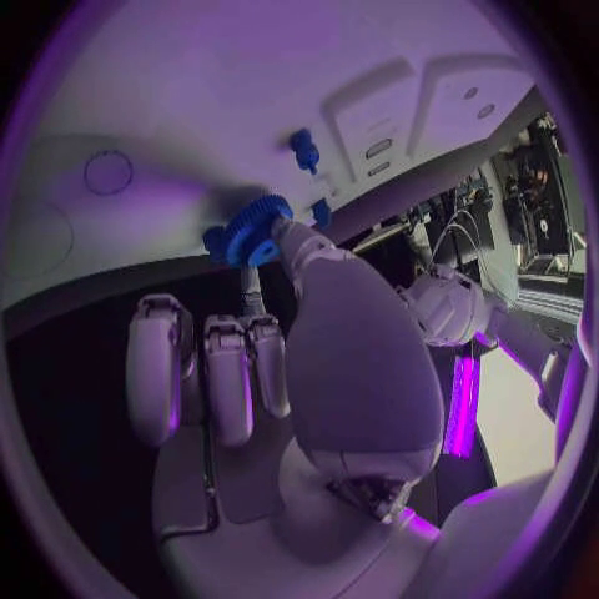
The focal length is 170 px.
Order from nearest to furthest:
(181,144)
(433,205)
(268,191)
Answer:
(181,144) < (268,191) < (433,205)

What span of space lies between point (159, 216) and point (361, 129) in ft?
0.439

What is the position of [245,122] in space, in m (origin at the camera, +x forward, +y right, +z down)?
(0.059, -0.023, -0.065)

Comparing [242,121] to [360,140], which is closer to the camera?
[242,121]

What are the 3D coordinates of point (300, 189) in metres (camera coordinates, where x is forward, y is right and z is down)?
(0.139, 0.005, -0.080)

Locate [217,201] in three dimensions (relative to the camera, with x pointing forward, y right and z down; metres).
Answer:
(0.103, -0.054, -0.055)

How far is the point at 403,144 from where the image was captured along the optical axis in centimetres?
10.6

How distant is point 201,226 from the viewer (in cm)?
12.0

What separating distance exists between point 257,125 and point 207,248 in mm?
97

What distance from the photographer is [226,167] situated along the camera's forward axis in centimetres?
8.0

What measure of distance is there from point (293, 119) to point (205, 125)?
44mm

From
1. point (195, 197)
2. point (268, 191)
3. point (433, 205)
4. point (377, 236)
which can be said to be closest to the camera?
point (195, 197)

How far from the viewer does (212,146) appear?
0.205ft

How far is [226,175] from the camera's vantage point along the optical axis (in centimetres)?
8.6

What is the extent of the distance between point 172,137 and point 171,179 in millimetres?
23

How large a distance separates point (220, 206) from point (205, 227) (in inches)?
1.01

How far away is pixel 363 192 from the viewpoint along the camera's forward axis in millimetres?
202

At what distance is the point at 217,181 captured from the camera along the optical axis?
8.7 cm

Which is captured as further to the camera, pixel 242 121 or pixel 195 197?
pixel 195 197

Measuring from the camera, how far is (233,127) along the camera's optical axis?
5.9 centimetres

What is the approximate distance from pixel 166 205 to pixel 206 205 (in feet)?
0.094

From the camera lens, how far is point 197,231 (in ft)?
0.406

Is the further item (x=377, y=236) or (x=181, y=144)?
(x=377, y=236)
